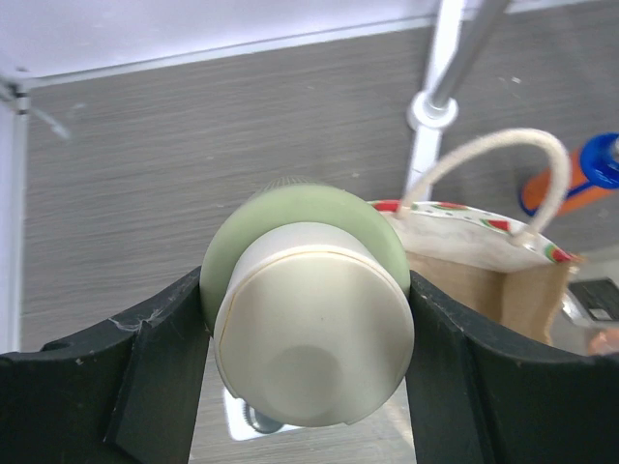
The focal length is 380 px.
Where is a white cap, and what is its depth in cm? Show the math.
Location: (314, 333)
Endpoints: (226, 294), (409, 361)
Size in the image = √((409 − 226)² + (361 − 294)²) = 195 px
Real size ≈ 5.4 cm
Distance from the camera = focal length × real size / size in the image = 380 × 5.4 / 195 = 10.5 cm
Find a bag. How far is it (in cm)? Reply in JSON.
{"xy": [488, 260], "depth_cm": 43.9}
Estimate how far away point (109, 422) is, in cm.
7.0
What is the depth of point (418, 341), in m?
0.112
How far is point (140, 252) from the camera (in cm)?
50.8
